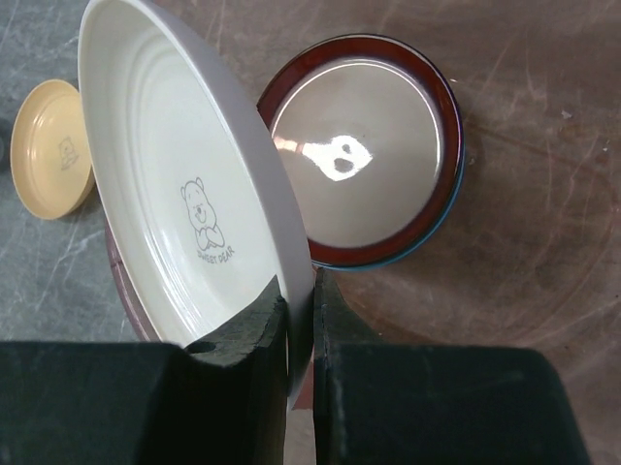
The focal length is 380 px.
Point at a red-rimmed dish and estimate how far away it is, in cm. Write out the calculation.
Position in the image: (361, 113)
Edge pixels: (333, 39), (409, 252)
Apparent span = sqrt((409 - 333)**2 + (252 - 39)**2) = 226 px
Actual span ~ 19.4 cm
Depth = focal length * actual span / apparent span = 380 * 19.4 / 226 = 32.6 cm
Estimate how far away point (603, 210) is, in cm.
28.4
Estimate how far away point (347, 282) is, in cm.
37.2
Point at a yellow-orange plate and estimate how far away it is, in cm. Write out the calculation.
Position in the image: (50, 155)
Edge pixels: (37, 86), (60, 216)
Apparent span = sqrt((60 - 37)**2 + (216 - 86)**2) = 132 px
Actual span ~ 19.3 cm
Depth = focal length * actual span / apparent span = 380 * 19.3 / 132 = 55.6 cm
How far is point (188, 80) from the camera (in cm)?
15.3
